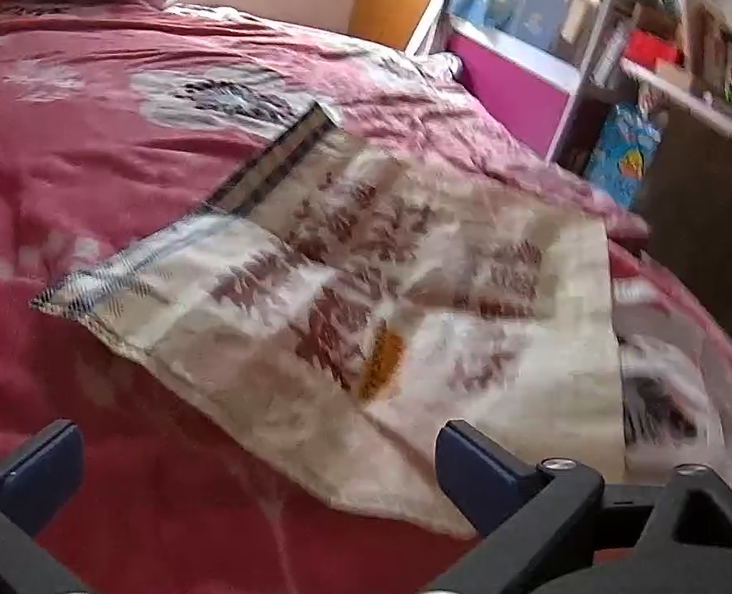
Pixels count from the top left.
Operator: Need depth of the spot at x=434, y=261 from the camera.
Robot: Approximately 37.5 cm.
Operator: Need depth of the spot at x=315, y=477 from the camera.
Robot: Approximately 21.7 cm.
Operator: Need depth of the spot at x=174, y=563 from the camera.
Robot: Approximately 18.0 cm.
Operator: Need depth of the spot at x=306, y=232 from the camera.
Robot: Approximately 37.3 cm.
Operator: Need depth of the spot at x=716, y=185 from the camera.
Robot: Approximately 100.8 cm.
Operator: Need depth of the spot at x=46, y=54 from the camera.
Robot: Approximately 55.5 cm.
